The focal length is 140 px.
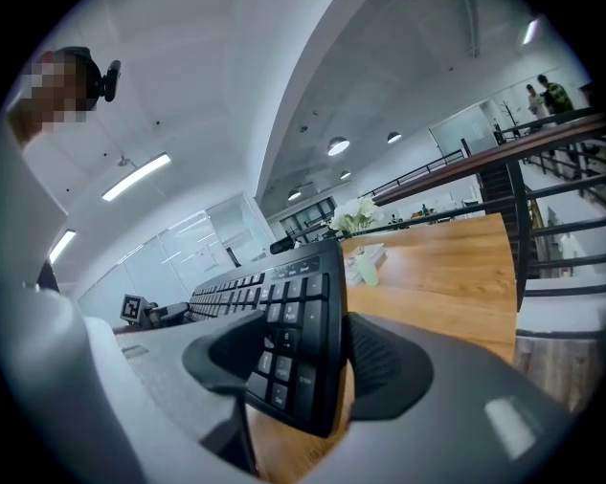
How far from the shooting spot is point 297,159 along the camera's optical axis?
430.8cm

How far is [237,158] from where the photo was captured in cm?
280.6

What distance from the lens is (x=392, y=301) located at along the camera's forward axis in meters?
0.349

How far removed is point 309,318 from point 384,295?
16.02 inches

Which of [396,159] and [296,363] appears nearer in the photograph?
[296,363]

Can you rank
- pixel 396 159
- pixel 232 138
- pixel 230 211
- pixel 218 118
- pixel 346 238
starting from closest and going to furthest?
1. pixel 346 238
2. pixel 218 118
3. pixel 232 138
4. pixel 230 211
5. pixel 396 159

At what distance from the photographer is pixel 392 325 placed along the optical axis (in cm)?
6.0

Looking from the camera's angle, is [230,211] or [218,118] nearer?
[218,118]

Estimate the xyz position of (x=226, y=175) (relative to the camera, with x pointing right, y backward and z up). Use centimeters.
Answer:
(-168.0, -277.7, 145.6)

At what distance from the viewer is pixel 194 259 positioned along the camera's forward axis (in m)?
2.438

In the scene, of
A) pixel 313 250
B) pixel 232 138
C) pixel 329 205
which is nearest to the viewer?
pixel 313 250

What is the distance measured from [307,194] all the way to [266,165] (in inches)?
140.01

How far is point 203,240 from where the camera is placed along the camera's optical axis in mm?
2560

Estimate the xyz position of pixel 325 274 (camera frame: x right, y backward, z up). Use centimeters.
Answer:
(1.5, -9.7, -2.2)

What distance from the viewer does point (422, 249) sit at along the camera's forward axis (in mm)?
470

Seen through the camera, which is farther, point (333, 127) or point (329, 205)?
point (329, 205)

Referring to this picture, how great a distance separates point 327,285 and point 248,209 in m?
3.346

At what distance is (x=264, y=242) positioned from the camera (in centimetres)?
338.8

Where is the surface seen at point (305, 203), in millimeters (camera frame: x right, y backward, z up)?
(117, -5815, 1602)

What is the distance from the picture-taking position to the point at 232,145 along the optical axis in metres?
2.395

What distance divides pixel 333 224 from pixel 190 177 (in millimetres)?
3431

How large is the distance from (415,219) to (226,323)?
1.011 metres
